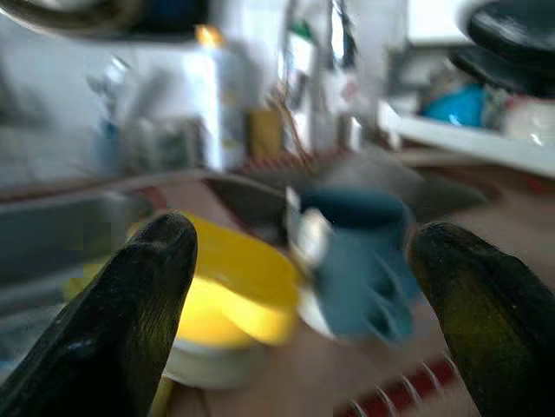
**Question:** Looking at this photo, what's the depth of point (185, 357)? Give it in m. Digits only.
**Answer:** 0.206

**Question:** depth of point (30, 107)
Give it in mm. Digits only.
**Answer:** 544

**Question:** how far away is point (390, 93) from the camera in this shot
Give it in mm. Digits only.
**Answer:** 783

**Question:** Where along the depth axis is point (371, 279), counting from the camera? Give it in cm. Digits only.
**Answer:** 22.5

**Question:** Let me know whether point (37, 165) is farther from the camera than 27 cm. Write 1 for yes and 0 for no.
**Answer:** 1

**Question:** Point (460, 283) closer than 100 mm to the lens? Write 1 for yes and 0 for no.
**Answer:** 1

